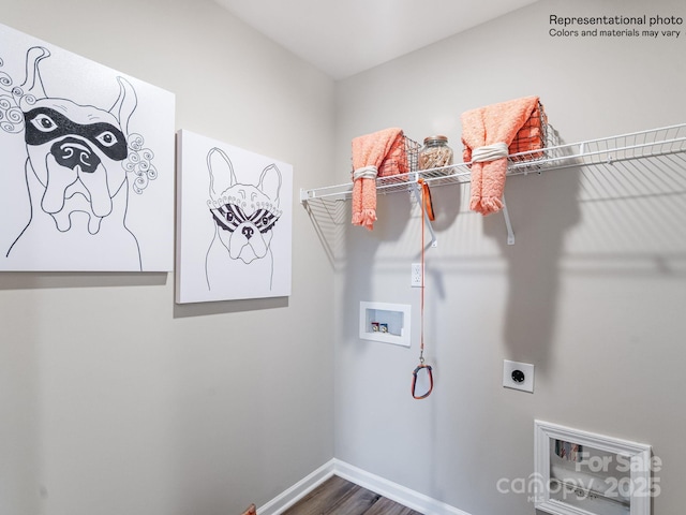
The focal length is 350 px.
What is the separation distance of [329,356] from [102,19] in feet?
6.03

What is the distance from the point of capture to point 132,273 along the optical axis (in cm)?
125

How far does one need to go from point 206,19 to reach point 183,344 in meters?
1.38

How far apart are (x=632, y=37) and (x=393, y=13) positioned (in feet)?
3.09

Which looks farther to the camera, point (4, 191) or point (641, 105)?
point (641, 105)

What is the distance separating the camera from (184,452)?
1.40m

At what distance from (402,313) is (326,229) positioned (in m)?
0.67

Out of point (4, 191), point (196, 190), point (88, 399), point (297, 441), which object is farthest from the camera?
point (297, 441)

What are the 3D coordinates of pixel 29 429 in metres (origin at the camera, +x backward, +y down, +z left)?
(-1.03, 0.51, 0.93)

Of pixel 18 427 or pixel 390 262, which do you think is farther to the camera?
pixel 390 262

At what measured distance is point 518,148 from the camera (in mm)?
1319

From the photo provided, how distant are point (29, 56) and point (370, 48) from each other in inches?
57.2

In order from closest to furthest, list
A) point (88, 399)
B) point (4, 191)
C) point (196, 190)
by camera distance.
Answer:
1. point (4, 191)
2. point (88, 399)
3. point (196, 190)

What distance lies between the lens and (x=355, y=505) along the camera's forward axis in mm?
1815

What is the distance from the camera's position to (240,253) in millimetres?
1591

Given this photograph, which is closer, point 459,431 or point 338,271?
point 459,431

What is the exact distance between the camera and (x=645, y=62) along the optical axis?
128 centimetres

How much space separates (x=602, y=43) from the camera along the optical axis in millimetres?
1354

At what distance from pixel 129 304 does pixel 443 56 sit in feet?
5.92

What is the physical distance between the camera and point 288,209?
1.83 m

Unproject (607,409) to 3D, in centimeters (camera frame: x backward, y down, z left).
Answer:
(-134, 58, -101)

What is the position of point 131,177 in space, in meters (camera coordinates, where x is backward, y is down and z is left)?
(-1.22, -0.28, 0.74)

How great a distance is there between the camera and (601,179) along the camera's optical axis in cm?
135
